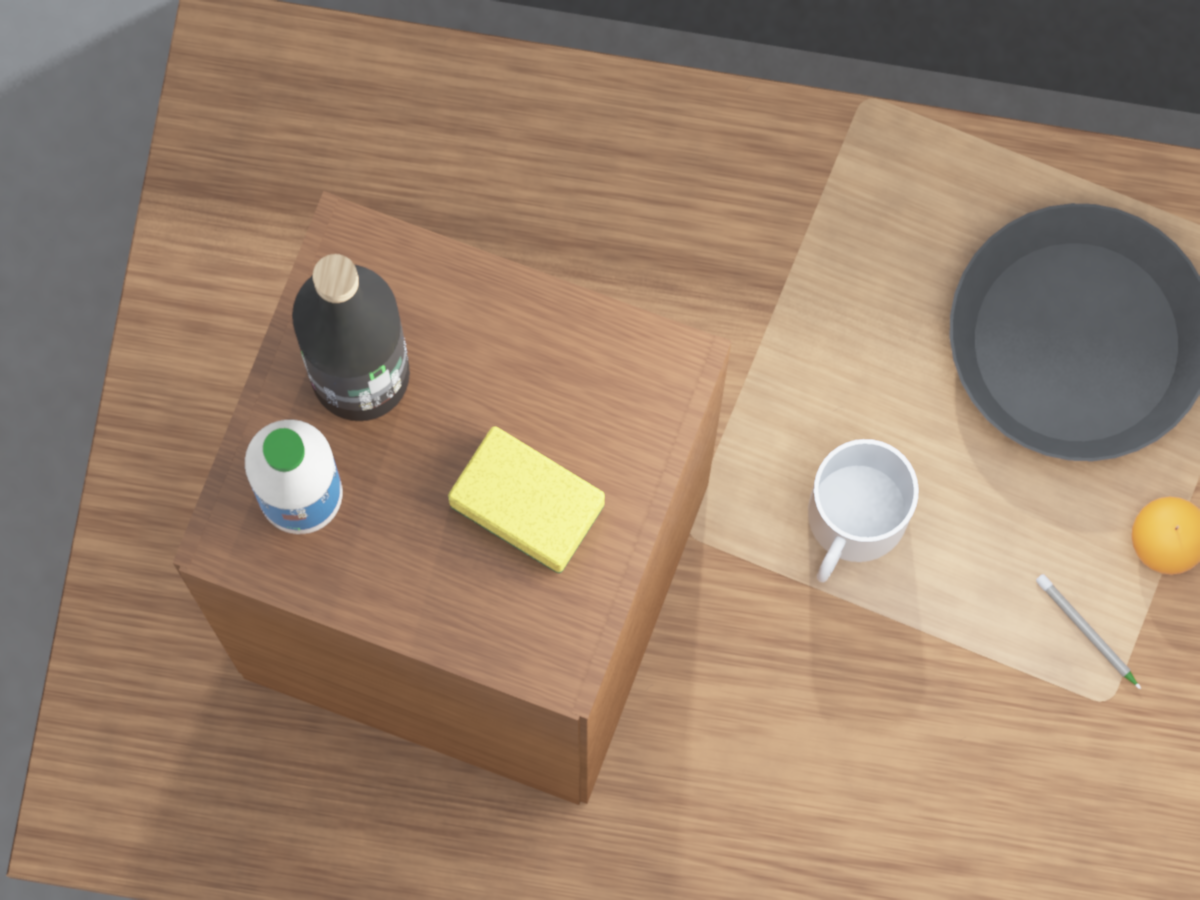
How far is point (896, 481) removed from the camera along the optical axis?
11.442 ft

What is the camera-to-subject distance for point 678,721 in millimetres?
3461

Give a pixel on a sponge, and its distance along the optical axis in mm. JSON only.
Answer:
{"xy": [526, 500], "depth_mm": 2882}

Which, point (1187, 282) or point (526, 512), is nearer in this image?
point (526, 512)

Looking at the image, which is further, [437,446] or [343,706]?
[343,706]

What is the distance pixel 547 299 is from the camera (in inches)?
116.27

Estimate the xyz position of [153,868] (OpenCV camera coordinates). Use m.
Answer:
(-0.397, 0.372, 3.432)

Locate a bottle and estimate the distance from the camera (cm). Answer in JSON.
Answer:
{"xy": [351, 339], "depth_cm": 272.6}

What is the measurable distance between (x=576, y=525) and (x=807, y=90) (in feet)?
2.723

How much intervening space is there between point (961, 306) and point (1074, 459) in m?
0.174

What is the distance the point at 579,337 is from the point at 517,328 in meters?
0.048

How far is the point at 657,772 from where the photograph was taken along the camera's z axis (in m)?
3.451

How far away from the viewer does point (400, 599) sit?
2.906 m

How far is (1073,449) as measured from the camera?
3486mm

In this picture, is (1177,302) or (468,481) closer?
(468,481)

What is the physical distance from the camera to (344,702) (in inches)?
131.89

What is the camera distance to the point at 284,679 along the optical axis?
3351 millimetres

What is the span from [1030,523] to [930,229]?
288mm

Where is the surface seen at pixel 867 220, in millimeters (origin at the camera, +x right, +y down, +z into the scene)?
(246, -211, 3554)
